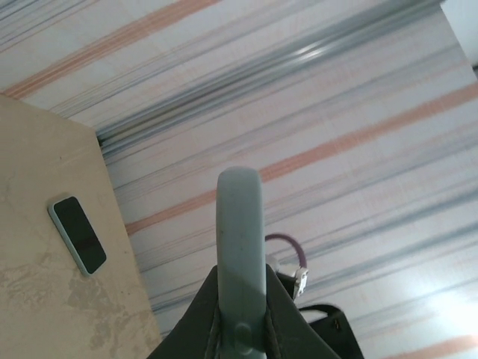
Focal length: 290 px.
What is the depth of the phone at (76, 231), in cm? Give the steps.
True size ≈ 14.6 cm
Edges: (60, 200), (96, 269)
Size in the image = √((96 − 60)² + (269 − 200)²) = 78 px
Distance from the camera = focal length × true size / size in the image = 290 × 14.6 / 78 = 54.3 cm
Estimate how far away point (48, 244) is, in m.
0.482
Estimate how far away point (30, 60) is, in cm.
46.7
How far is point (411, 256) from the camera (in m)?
0.689
